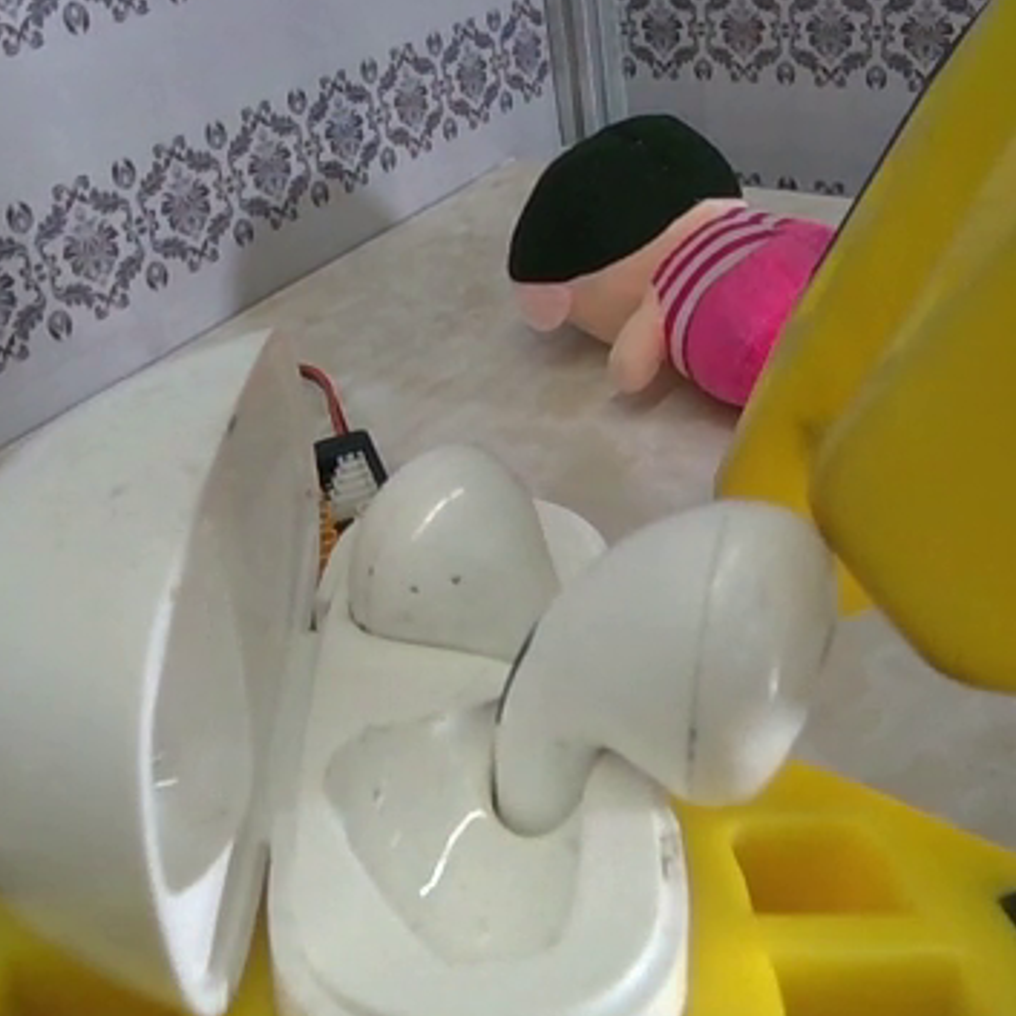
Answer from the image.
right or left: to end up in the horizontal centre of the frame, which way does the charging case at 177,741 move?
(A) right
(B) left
(A)
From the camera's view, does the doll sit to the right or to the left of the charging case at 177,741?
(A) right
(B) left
(A)
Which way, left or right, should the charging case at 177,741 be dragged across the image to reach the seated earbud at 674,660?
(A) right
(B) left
(A)
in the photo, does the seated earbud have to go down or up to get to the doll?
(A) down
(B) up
(B)
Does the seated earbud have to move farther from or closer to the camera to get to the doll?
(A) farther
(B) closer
(A)
